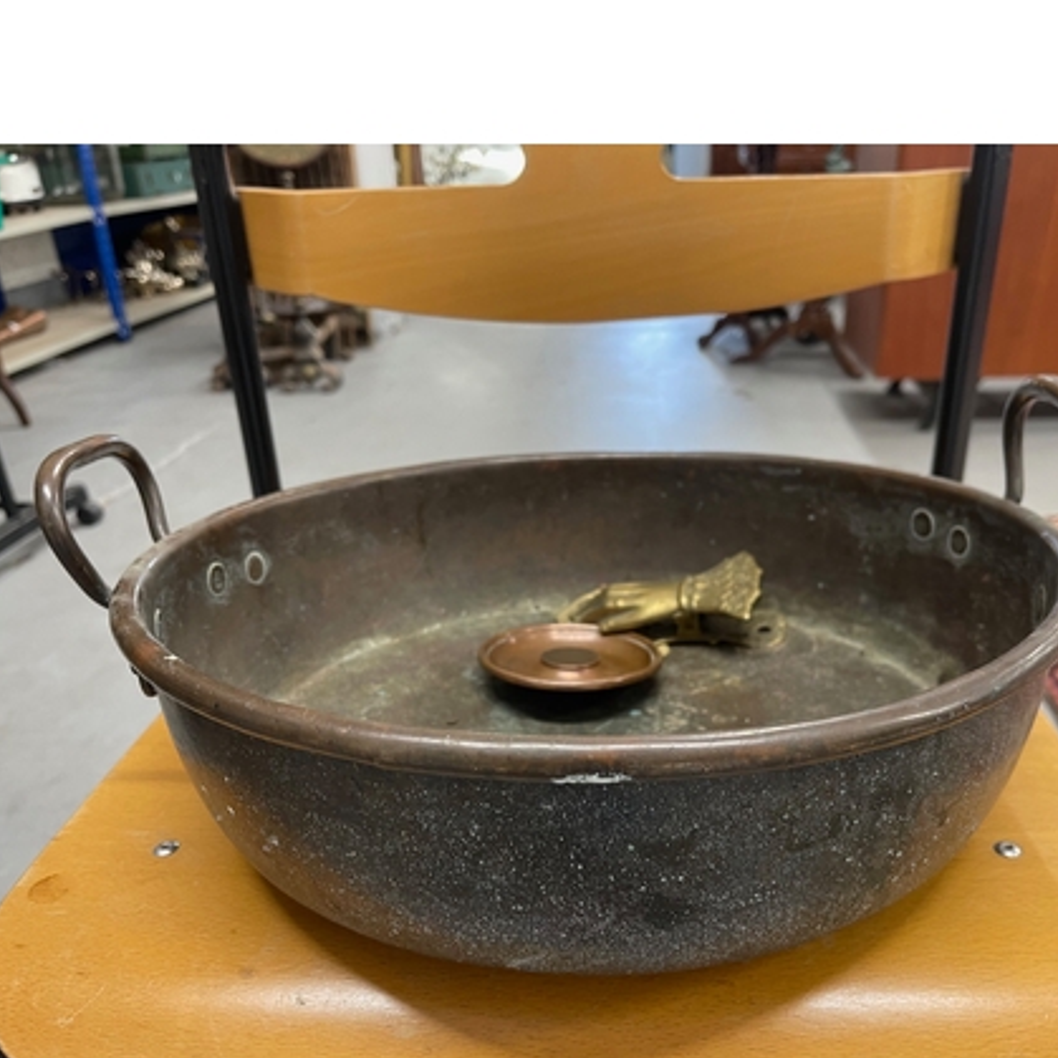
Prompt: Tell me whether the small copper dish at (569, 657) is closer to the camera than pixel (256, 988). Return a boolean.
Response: false

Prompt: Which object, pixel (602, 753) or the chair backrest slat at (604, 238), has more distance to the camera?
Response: chair backrest slat at (604, 238)

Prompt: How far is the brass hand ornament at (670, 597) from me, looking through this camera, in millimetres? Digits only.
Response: 758

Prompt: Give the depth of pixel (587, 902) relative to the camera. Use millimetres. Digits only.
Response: 531

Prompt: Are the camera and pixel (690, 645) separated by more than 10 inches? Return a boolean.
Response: true

